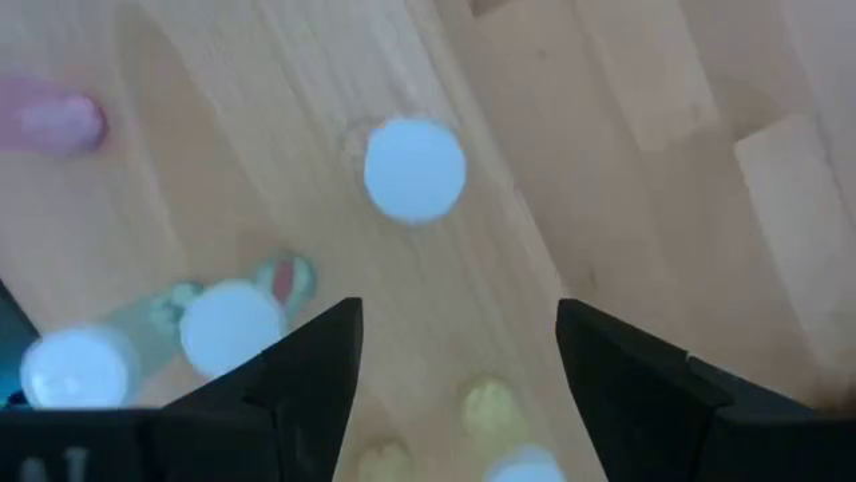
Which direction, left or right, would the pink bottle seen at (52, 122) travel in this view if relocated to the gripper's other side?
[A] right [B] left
A
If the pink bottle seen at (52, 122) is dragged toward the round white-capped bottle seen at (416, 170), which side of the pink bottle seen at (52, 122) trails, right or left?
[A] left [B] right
A
